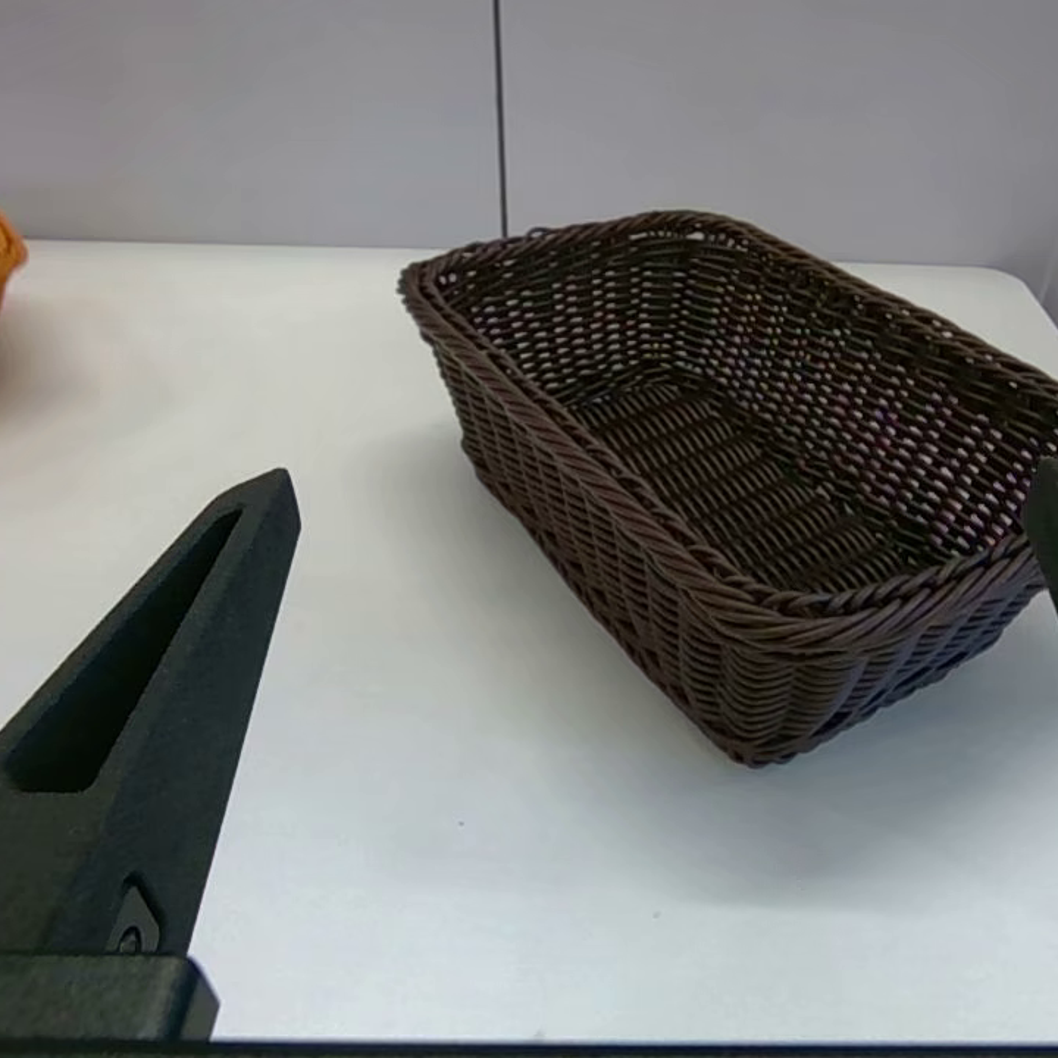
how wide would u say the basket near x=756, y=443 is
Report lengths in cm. 19.0
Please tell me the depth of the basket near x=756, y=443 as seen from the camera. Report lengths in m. 0.469
